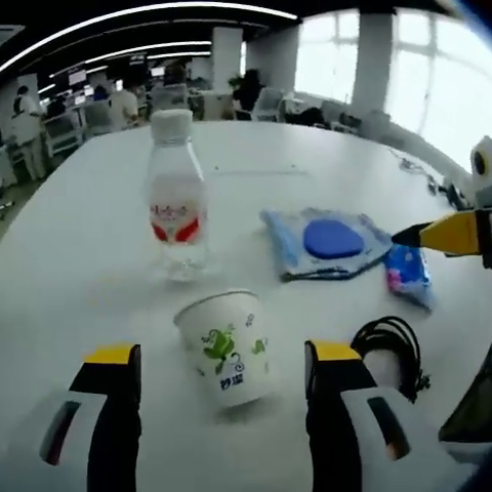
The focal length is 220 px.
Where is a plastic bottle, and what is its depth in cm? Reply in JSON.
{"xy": [175, 178], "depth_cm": 16.0}
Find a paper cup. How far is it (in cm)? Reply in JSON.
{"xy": [220, 327], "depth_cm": 14.5}
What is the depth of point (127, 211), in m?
0.35
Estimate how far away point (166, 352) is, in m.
0.19
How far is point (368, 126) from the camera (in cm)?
145.9
